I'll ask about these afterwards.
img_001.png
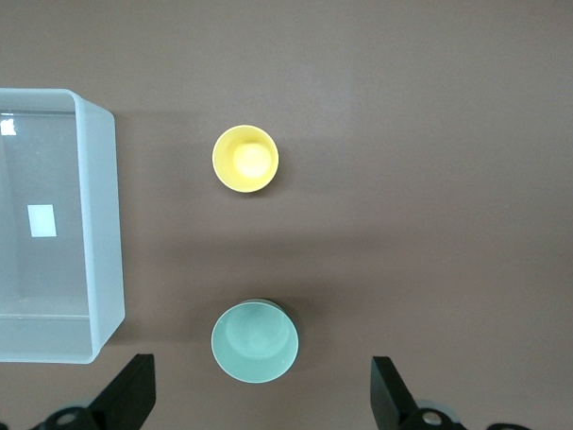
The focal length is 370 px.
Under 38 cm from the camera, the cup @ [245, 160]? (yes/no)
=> no
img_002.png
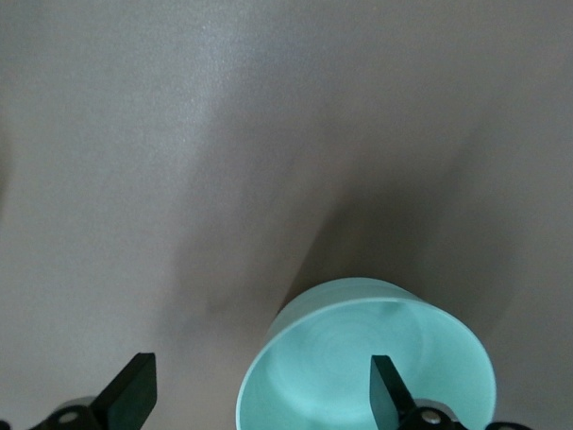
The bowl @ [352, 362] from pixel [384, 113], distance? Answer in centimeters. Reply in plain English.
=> It comes to 13.7 cm.
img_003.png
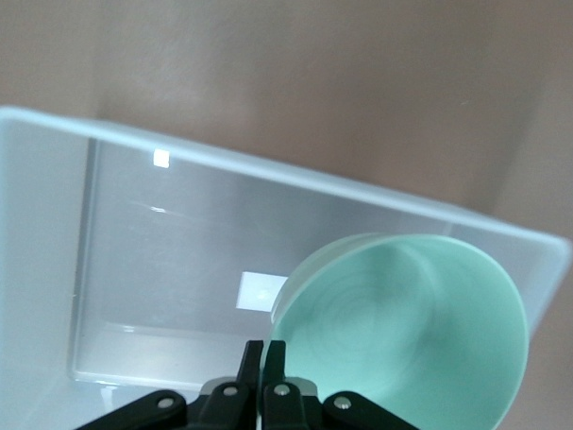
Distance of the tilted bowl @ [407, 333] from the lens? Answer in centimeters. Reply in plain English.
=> That's 19.7 cm.
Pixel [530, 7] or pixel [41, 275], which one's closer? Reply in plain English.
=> Pixel [41, 275] is closer.
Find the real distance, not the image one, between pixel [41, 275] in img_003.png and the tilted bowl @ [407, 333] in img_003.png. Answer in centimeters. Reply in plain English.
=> It's about 22.0 cm.
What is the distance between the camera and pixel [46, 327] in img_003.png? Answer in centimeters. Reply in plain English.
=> I'd estimate 24.9 cm.
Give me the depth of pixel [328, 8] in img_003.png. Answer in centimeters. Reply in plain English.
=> Close to 25.5 cm.
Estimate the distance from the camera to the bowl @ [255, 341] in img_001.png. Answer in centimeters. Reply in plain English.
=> Its depth is about 54.9 cm.
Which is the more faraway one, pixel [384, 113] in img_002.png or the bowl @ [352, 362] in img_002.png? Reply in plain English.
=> The bowl @ [352, 362] in img_002.png is deeper.
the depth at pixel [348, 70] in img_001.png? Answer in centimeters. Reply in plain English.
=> Its depth is about 48.8 cm.
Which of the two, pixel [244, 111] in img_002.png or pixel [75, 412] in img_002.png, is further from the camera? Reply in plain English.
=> Pixel [244, 111] in img_002.png is the more distant one.
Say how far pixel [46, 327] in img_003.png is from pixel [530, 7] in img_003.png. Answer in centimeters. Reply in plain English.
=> Roughly 41.7 cm in a straight line.
